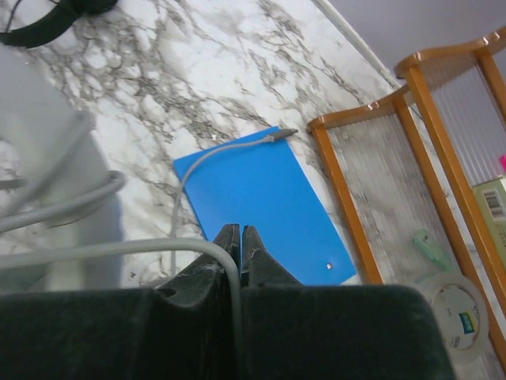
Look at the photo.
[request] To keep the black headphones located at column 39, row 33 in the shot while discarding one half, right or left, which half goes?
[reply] Right.
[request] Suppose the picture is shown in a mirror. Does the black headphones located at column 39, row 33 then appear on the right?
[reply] Yes.
